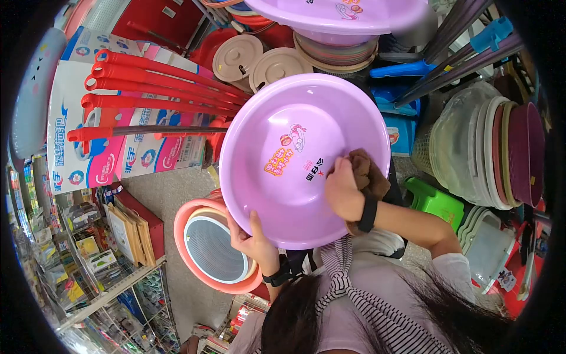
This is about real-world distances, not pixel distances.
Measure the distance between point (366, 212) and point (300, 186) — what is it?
0.620ft

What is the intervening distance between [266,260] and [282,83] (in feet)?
0.966

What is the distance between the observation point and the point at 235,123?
244 mm

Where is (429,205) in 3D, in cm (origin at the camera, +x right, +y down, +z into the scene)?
(52.4, 10.8, 47.5)

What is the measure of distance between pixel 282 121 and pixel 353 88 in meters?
0.166

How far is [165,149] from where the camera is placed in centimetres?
59.8

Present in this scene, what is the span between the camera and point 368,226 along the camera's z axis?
26.1 centimetres

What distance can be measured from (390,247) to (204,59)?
1112mm

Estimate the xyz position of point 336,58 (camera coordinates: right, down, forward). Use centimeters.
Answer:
(15.4, -32.9, 41.6)

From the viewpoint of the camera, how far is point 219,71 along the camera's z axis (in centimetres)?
59.0

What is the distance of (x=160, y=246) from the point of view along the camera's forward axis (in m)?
1.092

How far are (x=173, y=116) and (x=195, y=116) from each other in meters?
0.188

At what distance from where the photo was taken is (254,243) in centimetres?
29.3

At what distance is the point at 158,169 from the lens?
0.624 m

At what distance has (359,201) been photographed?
0.274 m

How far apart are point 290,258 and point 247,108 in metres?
0.293

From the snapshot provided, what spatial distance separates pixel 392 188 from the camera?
1.377 ft

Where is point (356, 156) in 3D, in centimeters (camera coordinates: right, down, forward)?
(15.9, -3.9, 35.7)
